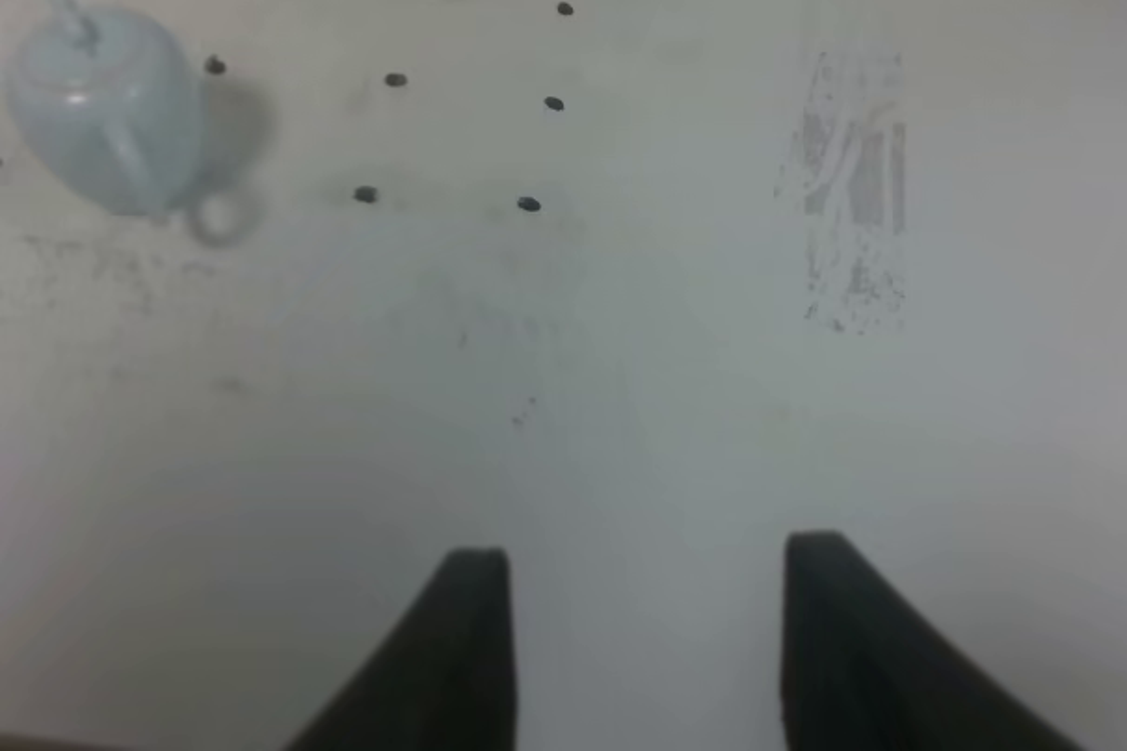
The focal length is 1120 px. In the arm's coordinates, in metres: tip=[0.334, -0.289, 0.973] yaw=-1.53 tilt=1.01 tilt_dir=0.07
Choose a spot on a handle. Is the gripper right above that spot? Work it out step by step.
Handle: pixel (131, 157)
Spot straight below the gripper: below the image
Gap right in the image ≈ -0.192 m
Gap up in the image ≈ 0.260 m
Image right, in the arm's axes = (cos(yaw), sin(yaw)) = (cos(-1.53), sin(-1.53)) = (0.041, -0.999)
Image up, in the arm's axes = (-sin(yaw), cos(yaw)) = (0.999, 0.041)
Move = gap right × image right + gap up × image up = -0.192 × (0.041, -0.999) + 0.260 × (0.999, 0.041) = (0.252, 0.202) m
New position = tip + move = (0.334, -0.289) + (0.252, 0.202) = (0.586, -0.087) m
Distance to move = √(0.252² + 0.202²) = 0.323 m
Lined up (within 0.02 m)? 0.323 ≥ 0.02, so no
